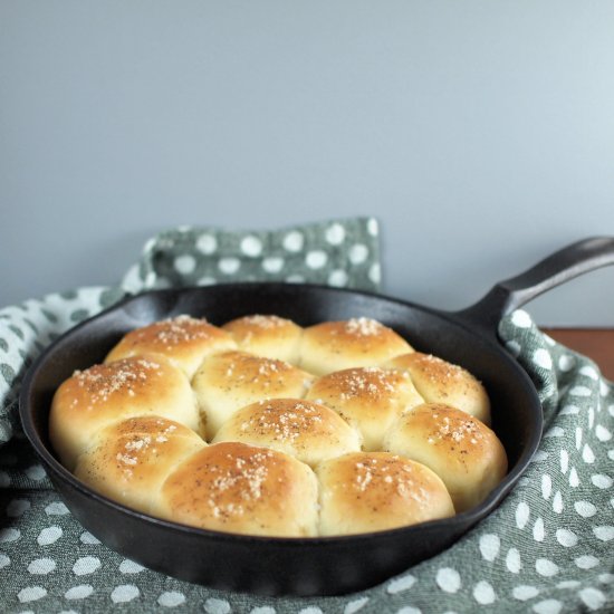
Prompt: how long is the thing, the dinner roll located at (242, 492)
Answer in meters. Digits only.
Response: 0.074

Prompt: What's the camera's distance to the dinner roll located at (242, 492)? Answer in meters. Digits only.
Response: 0.571

